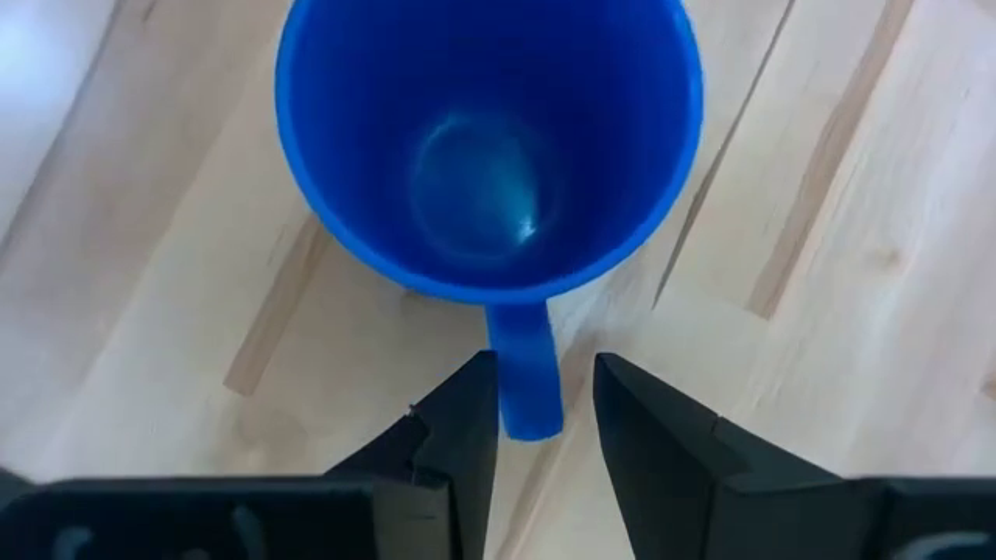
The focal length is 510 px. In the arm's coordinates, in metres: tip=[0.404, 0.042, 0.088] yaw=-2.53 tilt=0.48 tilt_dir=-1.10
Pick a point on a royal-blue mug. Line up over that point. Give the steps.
Royal-blue mug: pixel (489, 119)
Where the gripper would land: (546, 372)
Offset right in the image ≈ -0.010 m
Offset up in the image ≈ 0.089 m
Image right, in the arm's axes = (cos(yaw), sin(yaw)) = (cos(-2.53), sin(-2.53)) = (-0.819, -0.574)
Image up, in the arm's axes = (-sin(yaw), cos(yaw)) = (0.574, -0.819)
Move = offset right × image right + offset up × image up = -0.010 × (-0.819, -0.574) + 0.089 × (0.574, -0.819) = (0.059, -0.067) m
Goal = tip + move = (0.404, 0.042) + (0.059, -0.067) = (0.463, -0.025) m
Length of the move = √(0.059² + (-0.067)²) = 0.089 m
Already lined up (within 0.02 m)? 0.089 ≥ 0.02, so no
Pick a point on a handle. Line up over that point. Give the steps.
Handle: pixel (520, 333)
Where the gripper would land: (546, 372)
Offset right in the image ≈ -0.005 m
Offset up in the image ≈ 0.008 m
Image right, in the arm's axes = (cos(yaw), sin(yaw)) = (cos(-2.53), sin(-2.53)) = (-0.819, -0.574)
Image up, in the arm's axes = (-sin(yaw), cos(yaw)) = (0.574, -0.819)
Move = offset right × image right + offset up × image up = -0.005 × (-0.819, -0.574) + 0.008 × (0.574, -0.819) = (0.009, -0.004) m
Goal = tip + move = (0.404, 0.042) + (0.009, -0.004) = (0.413, 0.038) m
Length of the move = √(0.009² + (-0.004)²) = 0.010 m
Already lined up (within 0.02 m)? 0.010 < 0.02, so yes
